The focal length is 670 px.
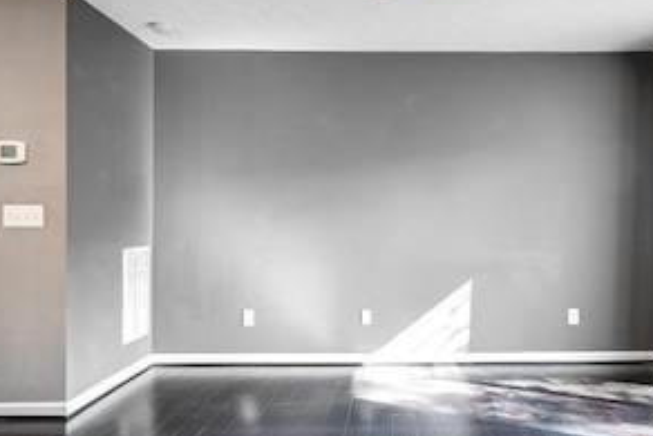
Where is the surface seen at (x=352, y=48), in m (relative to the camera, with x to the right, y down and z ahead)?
(0.22, -1.30, 5.20)

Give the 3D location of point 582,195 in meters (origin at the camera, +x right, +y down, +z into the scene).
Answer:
(2.03, -0.18, 5.12)

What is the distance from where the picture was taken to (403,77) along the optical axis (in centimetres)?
527

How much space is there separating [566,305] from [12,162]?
3.95 m

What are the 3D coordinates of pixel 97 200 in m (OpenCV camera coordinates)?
(-1.44, -0.11, 4.47)

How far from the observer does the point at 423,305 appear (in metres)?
5.21

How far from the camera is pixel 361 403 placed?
13.6ft

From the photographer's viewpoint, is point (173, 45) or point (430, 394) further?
point (173, 45)

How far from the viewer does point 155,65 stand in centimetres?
545

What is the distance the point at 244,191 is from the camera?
17.7ft

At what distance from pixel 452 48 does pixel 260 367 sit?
2.88 m

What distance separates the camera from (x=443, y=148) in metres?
5.23

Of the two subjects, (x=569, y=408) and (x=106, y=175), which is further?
(x=106, y=175)

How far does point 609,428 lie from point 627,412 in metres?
0.36

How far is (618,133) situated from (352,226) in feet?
7.30

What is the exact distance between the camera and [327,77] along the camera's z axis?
17.5 feet

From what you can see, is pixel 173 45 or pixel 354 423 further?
pixel 173 45

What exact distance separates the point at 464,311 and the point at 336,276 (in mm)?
1043

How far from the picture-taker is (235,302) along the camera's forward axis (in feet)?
17.6

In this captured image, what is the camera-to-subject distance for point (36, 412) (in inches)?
160

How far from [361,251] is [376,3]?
196cm
